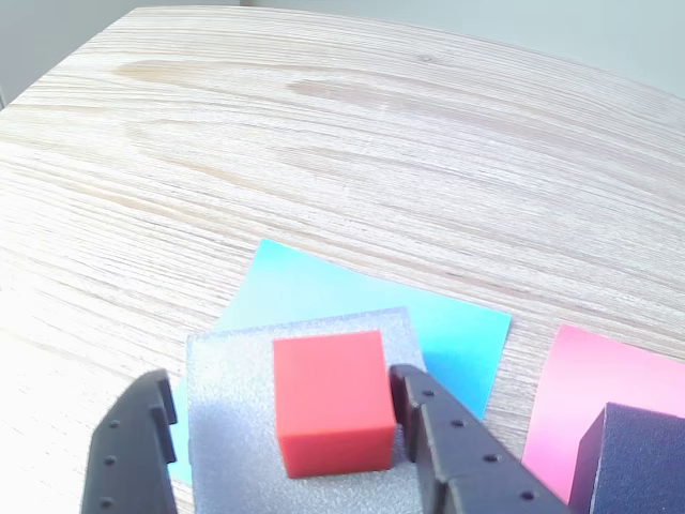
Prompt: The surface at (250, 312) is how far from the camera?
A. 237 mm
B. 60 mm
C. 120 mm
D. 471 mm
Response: A. 237 mm

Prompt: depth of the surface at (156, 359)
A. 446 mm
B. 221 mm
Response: B. 221 mm

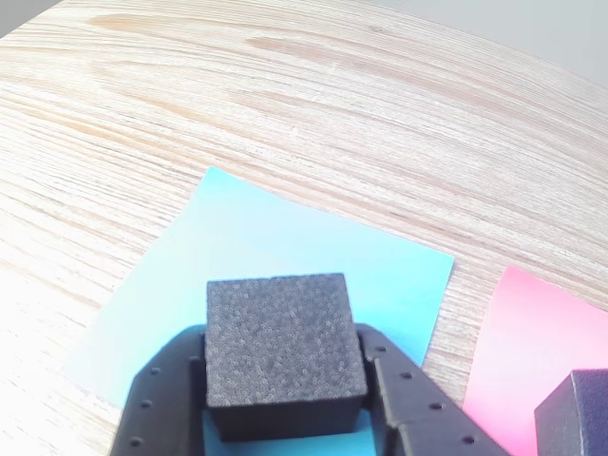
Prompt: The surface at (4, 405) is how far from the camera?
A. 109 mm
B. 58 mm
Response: A. 109 mm

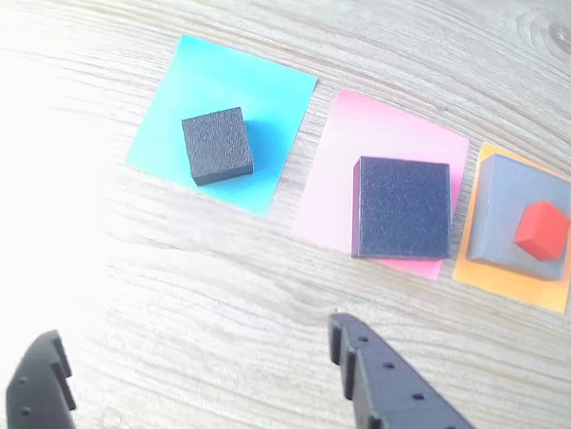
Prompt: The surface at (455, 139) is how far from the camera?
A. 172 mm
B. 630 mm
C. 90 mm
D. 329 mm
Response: D. 329 mm

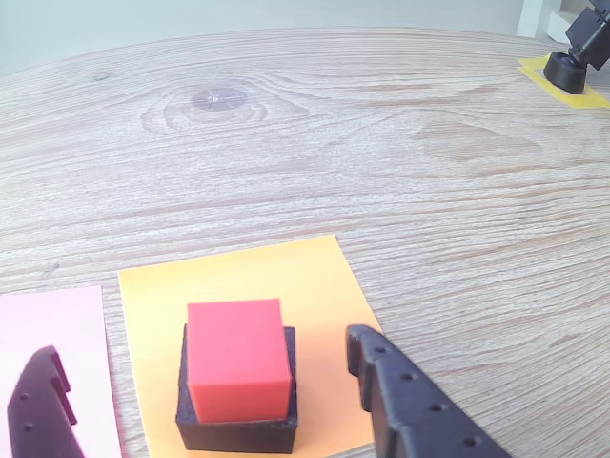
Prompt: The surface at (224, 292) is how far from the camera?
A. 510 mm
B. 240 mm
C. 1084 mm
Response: B. 240 mm

